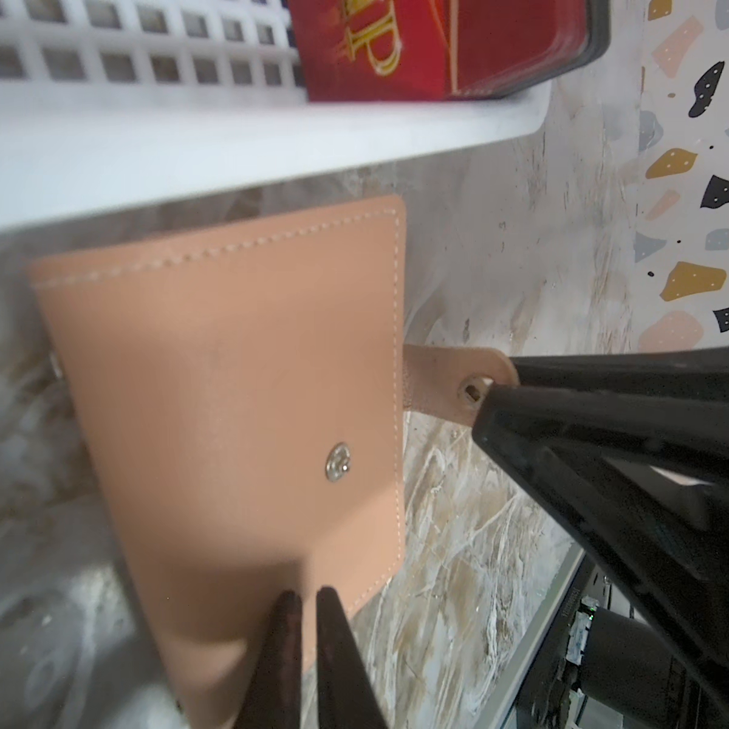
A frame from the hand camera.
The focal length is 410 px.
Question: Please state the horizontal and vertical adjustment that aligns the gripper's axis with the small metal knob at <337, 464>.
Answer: 7 mm to the right / 28 mm up

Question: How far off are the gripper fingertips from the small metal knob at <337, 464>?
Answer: 32 mm

